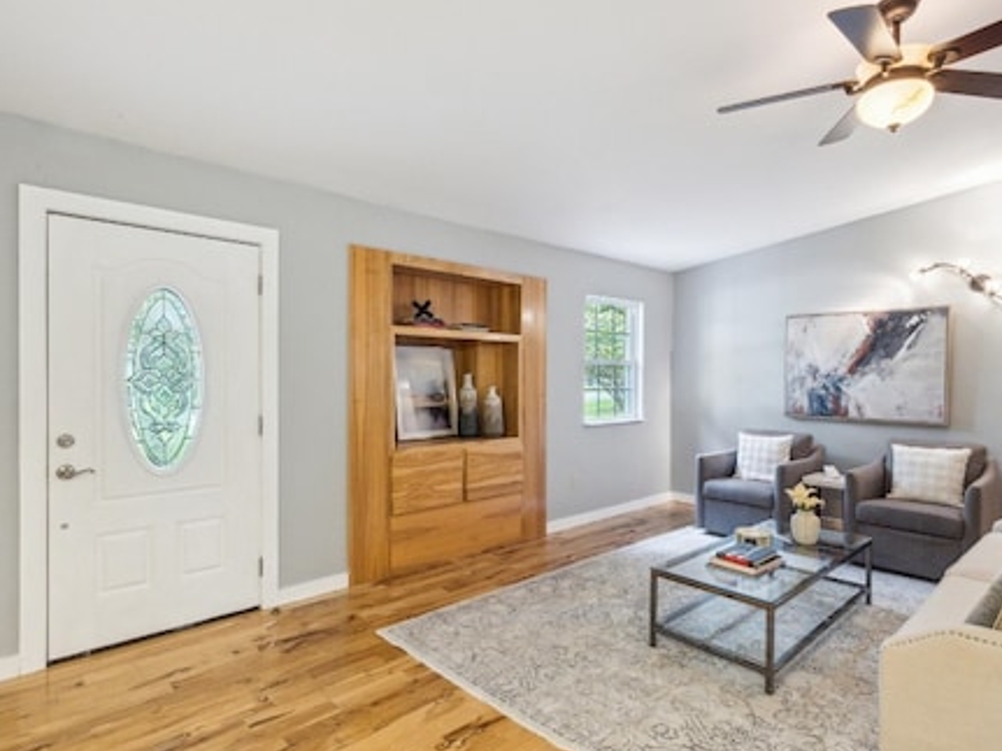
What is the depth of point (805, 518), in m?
3.095
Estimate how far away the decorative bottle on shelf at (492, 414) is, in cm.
451.8
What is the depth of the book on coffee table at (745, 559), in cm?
281.2
